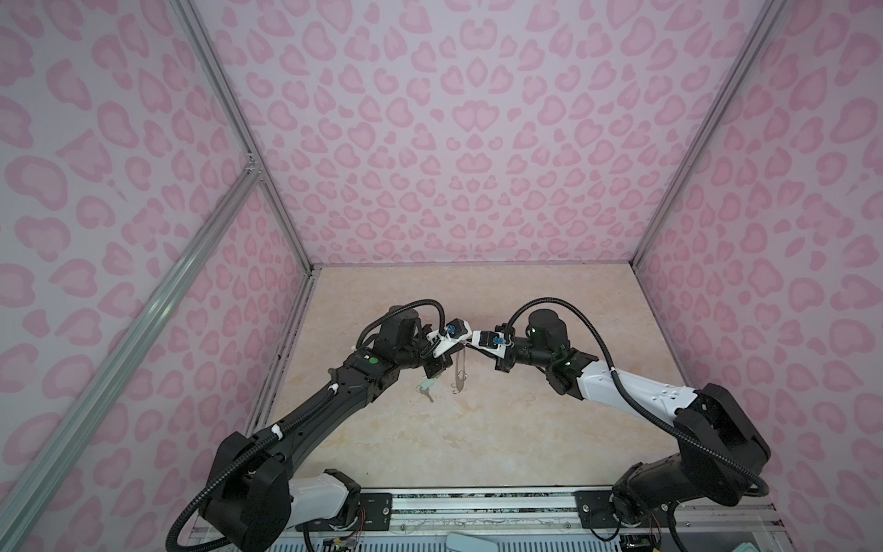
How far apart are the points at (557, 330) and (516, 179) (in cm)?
56.4
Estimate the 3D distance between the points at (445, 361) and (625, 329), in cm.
65.6
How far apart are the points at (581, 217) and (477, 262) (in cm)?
38.5
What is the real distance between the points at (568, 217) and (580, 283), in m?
0.231
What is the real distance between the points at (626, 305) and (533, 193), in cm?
47.4
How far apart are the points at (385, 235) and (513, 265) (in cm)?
46.4
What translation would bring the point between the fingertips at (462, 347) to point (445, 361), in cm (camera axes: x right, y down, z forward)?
-3.6, 1.5, -9.4
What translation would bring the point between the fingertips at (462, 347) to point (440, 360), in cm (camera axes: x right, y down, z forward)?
-4.6, 1.3, -9.8
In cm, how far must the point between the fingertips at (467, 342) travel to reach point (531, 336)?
17.2
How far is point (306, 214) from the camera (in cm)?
110.1
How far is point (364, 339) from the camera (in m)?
0.641
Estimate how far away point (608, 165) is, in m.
0.983
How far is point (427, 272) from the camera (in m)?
1.211
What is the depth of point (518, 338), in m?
0.736
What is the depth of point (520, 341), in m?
0.727
